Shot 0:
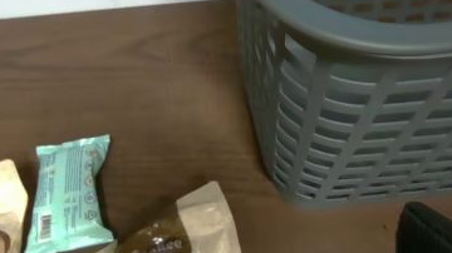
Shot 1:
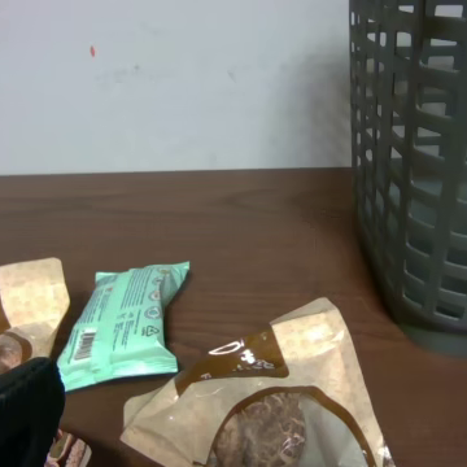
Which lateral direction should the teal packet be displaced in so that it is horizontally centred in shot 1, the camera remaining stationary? right
